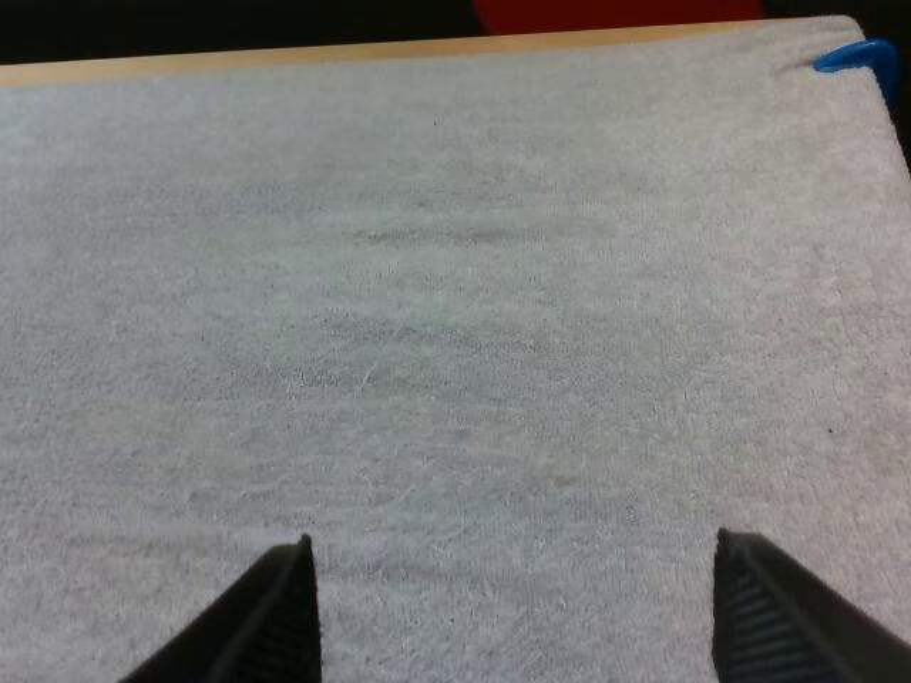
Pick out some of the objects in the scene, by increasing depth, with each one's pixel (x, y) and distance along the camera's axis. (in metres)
1. grey cloth: [513, 339], 0.465 m
2. blue plastic clip: [877, 54], 0.608 m

